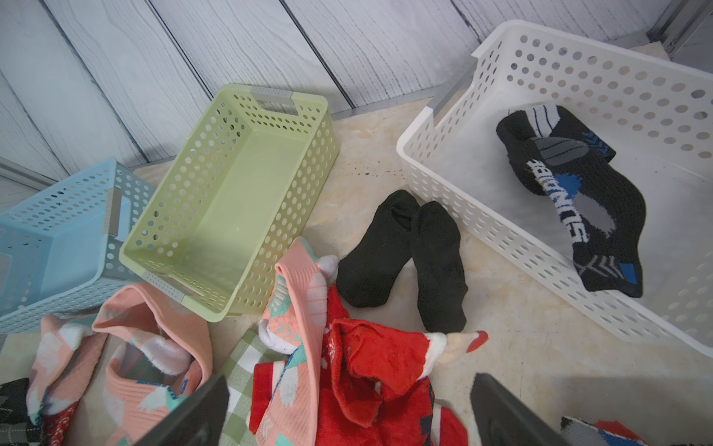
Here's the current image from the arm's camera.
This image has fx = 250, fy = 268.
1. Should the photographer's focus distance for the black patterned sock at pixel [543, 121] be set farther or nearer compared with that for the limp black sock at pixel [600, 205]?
farther
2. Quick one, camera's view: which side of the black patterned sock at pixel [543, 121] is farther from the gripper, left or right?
right
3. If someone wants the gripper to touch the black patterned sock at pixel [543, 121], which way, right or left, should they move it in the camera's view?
right
